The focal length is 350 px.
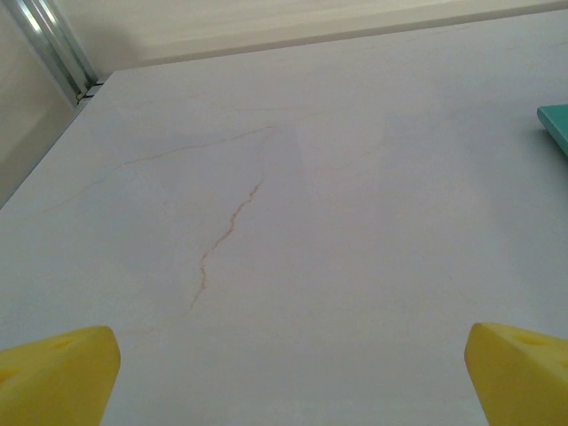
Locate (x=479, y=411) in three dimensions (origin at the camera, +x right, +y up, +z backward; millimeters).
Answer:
(74, -76, -131)

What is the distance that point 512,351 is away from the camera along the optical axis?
0.075m

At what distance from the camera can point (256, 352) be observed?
0.528ft

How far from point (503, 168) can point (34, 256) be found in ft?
1.008

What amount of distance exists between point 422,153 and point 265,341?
0.161 meters

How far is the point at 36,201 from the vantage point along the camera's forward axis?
0.890 feet

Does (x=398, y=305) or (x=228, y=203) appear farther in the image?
(x=228, y=203)

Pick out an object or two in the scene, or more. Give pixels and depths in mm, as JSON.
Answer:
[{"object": "folder", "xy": [555, 124], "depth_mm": 208}]

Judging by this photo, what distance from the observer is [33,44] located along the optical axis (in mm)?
404

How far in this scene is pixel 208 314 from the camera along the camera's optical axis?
0.179 m

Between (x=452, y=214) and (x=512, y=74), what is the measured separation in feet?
0.562

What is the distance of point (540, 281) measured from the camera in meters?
0.161

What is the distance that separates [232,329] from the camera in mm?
171

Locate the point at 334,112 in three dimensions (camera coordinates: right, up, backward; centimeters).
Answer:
(4.1, 8.2, -28.7)

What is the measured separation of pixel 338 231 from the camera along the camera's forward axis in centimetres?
20.1

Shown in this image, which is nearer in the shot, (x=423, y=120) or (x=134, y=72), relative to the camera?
(x=423, y=120)

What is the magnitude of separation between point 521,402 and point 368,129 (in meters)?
0.217

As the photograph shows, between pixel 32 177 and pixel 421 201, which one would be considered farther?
pixel 32 177
